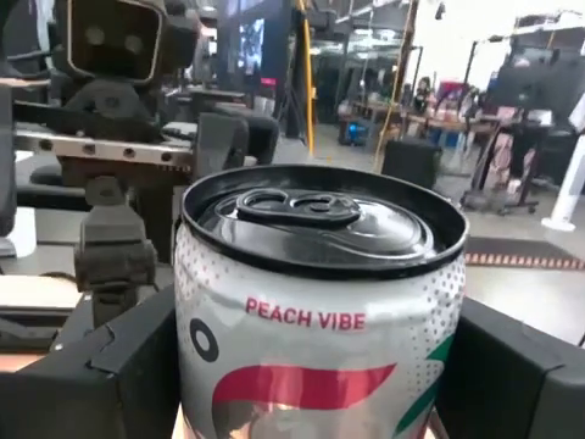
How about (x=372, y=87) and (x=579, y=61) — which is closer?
(x=579, y=61)

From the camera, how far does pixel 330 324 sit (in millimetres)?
62

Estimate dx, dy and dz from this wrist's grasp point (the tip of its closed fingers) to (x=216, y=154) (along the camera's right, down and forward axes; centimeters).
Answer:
(-4.3, -5.3, 9.3)

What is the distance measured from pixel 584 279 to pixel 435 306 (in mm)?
3506

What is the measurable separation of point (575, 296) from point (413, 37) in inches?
138.60

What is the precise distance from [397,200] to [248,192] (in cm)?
3.6

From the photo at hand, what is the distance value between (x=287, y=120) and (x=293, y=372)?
1235mm

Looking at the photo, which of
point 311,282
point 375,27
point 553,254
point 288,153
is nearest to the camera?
point 311,282

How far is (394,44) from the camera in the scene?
4.891 m

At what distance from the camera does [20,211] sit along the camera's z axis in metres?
2.227

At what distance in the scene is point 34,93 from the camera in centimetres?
19.2

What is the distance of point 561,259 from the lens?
10.390ft

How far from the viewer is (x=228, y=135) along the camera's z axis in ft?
0.700

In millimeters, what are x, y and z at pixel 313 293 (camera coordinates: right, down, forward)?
(3, 11, 61)

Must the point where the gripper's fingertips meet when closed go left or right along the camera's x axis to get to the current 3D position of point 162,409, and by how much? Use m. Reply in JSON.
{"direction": "left", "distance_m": 0.029}

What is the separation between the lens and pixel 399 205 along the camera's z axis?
9.6cm

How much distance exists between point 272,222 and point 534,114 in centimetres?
491.9

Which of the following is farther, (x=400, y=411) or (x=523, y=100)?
(x=523, y=100)

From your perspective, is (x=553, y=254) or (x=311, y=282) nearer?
(x=311, y=282)

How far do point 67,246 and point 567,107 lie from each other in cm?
475.6

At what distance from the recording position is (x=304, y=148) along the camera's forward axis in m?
1.151

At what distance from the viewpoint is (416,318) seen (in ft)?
0.215

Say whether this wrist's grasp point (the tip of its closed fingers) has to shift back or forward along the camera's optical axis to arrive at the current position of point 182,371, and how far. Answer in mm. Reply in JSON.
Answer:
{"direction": "back", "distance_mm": 31}

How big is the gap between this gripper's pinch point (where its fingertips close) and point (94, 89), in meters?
0.169

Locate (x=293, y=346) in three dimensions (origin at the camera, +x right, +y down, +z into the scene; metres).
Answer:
(0.000, 0.020, 0.063)

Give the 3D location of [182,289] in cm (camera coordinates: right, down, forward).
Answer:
(-2.1, 1.3, 7.3)

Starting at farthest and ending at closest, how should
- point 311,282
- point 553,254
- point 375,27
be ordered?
point 375,27 → point 553,254 → point 311,282
